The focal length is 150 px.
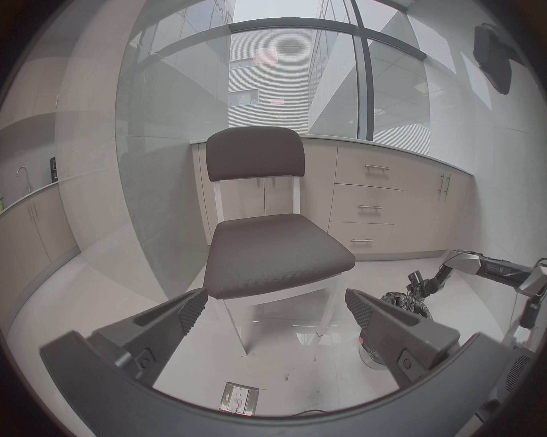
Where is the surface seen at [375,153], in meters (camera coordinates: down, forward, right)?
(-0.345, 0.646, 0.539)

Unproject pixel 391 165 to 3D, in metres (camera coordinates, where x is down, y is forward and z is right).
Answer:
(-0.295, 0.653, 0.648)

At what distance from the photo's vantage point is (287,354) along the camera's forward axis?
45.4 cm

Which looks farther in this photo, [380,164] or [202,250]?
[202,250]

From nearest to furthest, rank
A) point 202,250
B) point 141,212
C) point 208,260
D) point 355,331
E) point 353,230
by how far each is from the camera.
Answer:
point 208,260 < point 141,212 < point 355,331 < point 353,230 < point 202,250

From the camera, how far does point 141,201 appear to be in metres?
0.44

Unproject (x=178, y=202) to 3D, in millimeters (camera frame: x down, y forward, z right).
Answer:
(-83, 664, -483)

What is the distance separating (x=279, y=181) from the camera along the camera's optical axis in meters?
0.78

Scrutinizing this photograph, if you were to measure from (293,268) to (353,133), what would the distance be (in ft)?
4.59

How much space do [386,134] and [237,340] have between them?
1846mm

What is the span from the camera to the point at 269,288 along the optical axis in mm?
281

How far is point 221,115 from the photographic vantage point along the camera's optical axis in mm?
999

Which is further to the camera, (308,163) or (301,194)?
(301,194)

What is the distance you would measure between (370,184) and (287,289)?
725 mm

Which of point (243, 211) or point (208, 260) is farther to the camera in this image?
point (243, 211)

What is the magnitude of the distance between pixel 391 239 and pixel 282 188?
2.650ft

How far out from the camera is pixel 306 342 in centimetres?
49.7

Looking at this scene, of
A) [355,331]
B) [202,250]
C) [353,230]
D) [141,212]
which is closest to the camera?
[141,212]

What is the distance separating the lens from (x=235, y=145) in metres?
0.49

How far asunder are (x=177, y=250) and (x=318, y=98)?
1604 millimetres

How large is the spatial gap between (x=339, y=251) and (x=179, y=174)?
778 millimetres

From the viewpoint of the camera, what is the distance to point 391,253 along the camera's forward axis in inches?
34.22

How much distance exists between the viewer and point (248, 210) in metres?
0.85
